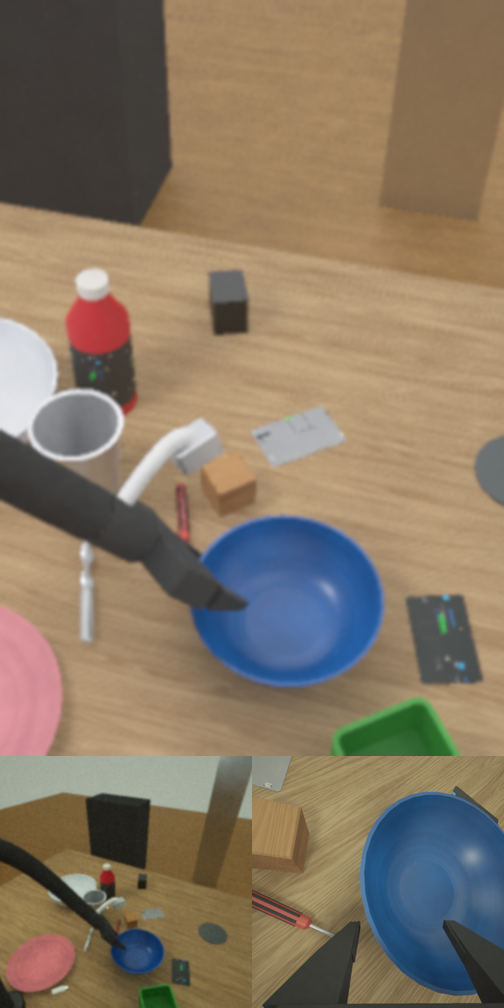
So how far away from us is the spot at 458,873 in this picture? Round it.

The distance between the lens and the spot at 458,873 is 18 cm.

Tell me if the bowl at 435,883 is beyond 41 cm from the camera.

nope

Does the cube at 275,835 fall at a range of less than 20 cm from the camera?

yep

